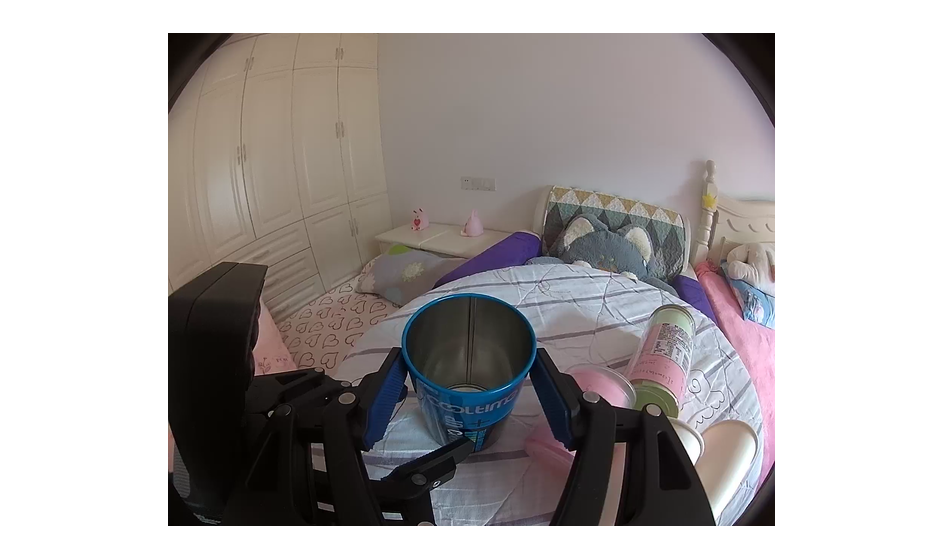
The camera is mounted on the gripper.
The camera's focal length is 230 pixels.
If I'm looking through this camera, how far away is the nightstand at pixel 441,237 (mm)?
1388
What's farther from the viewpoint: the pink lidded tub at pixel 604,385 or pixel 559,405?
pink lidded tub at pixel 604,385
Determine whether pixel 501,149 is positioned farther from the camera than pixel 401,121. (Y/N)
N
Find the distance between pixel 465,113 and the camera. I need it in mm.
1141
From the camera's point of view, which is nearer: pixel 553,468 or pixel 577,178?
pixel 553,468
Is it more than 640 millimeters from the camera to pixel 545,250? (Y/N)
Y
